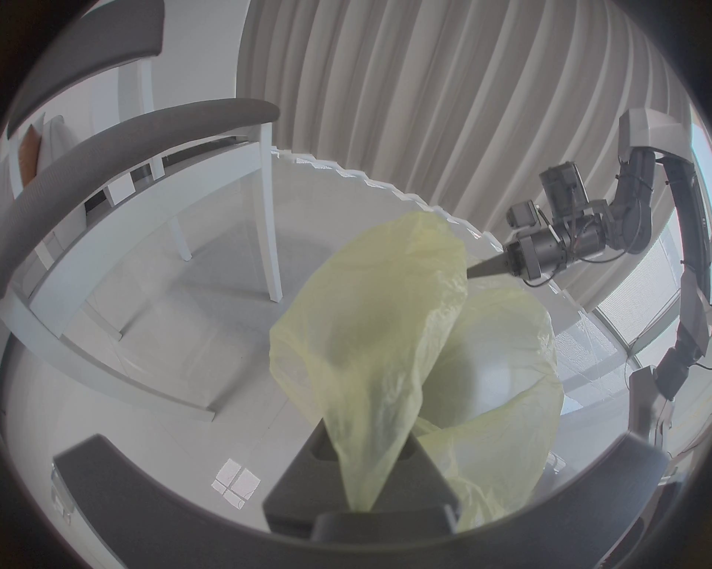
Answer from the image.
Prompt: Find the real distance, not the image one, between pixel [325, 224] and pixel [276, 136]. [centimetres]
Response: 115.8

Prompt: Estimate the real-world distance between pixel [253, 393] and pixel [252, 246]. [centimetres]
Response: 47.3

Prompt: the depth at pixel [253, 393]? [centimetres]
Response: 34.5

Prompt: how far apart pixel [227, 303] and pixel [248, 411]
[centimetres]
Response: 28.2

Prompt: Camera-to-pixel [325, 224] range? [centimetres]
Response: 78.7

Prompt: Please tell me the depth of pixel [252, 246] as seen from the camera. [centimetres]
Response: 61.2

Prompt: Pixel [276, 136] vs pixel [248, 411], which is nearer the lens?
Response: pixel [248, 411]

